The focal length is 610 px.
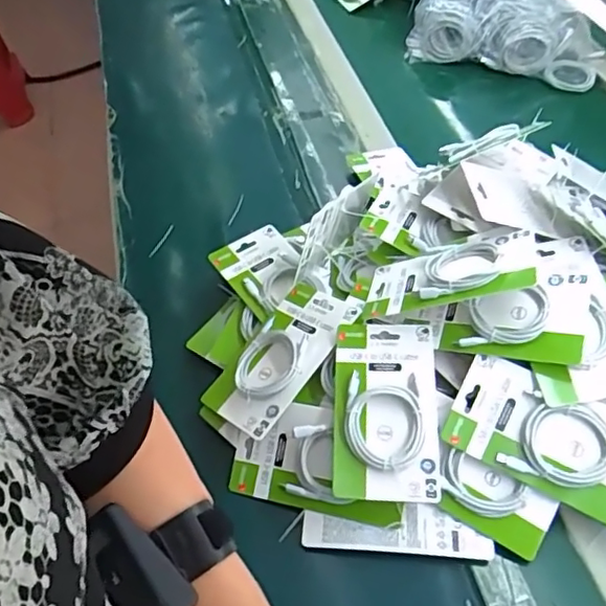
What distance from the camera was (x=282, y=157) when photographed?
1.013 m

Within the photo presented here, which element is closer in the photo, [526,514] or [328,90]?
[526,514]

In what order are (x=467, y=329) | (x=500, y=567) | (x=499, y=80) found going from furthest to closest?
(x=499, y=80), (x=467, y=329), (x=500, y=567)

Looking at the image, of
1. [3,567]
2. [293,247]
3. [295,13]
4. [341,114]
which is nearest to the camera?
[3,567]

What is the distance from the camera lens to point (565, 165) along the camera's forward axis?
0.794m

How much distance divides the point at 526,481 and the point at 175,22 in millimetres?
1227

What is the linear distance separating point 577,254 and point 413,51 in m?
0.702

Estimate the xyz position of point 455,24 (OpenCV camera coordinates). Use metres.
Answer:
(0.296, -0.539, 1.164)

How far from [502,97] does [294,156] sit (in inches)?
18.91

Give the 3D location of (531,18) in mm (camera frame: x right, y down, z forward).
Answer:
(424, -529, 1114)

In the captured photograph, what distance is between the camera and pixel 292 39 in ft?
4.033

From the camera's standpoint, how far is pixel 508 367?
0.611 m

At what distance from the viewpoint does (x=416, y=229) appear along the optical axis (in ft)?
2.470

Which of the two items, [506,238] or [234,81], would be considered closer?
[506,238]

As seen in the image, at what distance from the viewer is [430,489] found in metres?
0.575

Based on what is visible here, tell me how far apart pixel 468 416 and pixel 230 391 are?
0.255 metres

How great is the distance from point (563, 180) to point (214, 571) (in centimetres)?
66.4

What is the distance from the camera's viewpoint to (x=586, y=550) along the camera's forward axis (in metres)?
0.586

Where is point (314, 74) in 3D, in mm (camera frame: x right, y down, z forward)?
(22, -432, 1141)

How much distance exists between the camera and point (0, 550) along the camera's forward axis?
0.183m

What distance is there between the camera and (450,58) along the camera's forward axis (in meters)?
1.177

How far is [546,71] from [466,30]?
172mm

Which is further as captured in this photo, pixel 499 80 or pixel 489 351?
pixel 499 80
